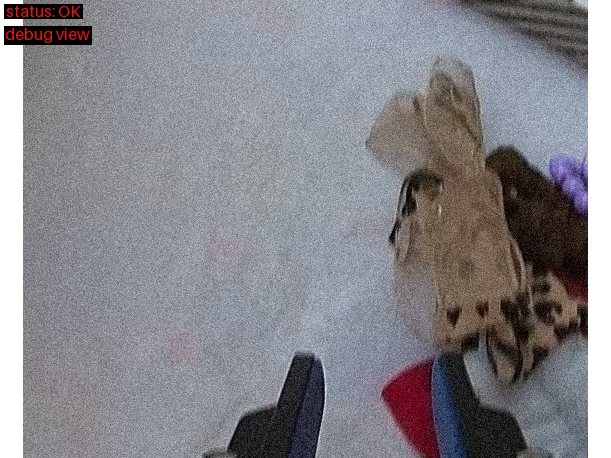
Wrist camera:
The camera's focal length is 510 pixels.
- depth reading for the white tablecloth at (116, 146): 7.5 inches
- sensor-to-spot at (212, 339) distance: 6.9 inches
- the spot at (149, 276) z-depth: 7.1 inches
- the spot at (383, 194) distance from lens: 7.9 inches
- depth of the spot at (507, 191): 7.1 inches
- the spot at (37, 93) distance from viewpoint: 7.6 inches
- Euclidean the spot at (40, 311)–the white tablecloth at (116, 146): 2.8 inches
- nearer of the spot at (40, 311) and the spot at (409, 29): the spot at (40, 311)
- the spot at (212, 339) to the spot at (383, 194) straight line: 3.4 inches
